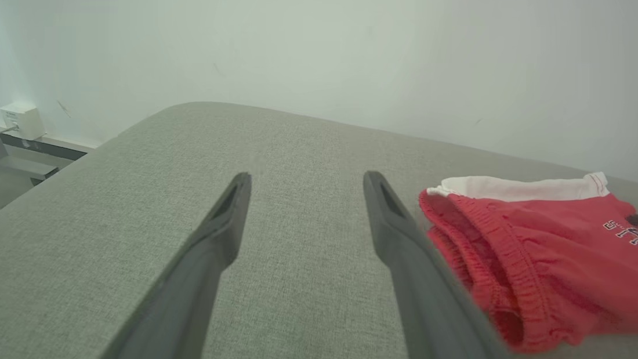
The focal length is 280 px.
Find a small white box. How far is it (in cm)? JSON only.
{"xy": [22, 120], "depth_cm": 77.4}
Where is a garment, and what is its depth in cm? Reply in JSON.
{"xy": [547, 242], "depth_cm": 18.8}
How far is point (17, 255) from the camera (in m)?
0.213
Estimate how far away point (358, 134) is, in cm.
42.7
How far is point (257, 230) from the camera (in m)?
0.245
